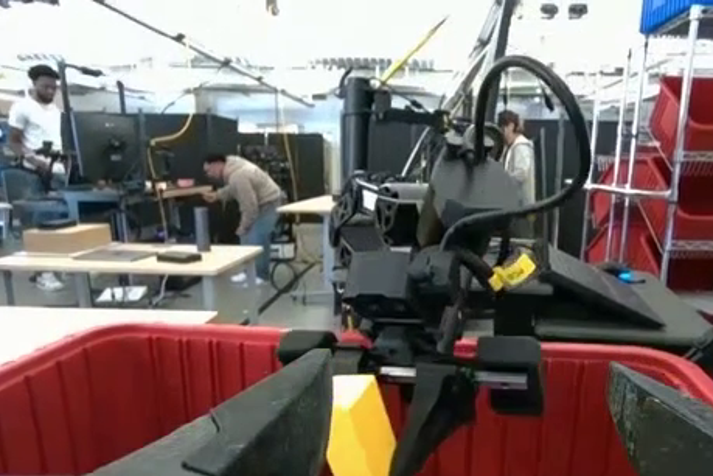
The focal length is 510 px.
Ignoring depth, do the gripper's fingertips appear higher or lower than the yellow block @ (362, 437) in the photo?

higher

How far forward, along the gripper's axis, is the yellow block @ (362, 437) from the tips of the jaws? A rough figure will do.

around 0.14 meters

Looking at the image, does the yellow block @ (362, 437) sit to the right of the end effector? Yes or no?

no

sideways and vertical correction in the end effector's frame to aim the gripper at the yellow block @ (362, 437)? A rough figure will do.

left by 0.04 meters, down by 0.12 meters

